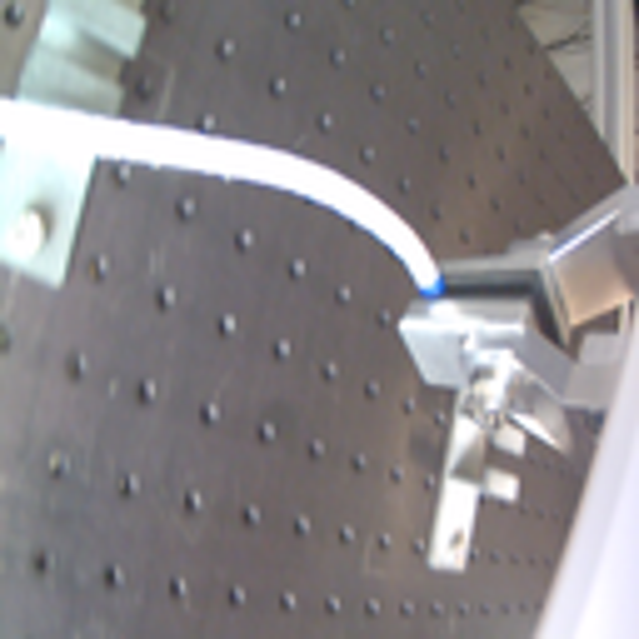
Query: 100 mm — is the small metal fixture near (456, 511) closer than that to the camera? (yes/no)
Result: No.
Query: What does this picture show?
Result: A white cable or tube with a blue tip curves over a dark tabletop dotted with rows of holes, between a pale metal piece on the left and silver metal parts on the right.
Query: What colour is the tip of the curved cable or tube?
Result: The tip is blue.
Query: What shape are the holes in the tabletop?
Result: Small and round
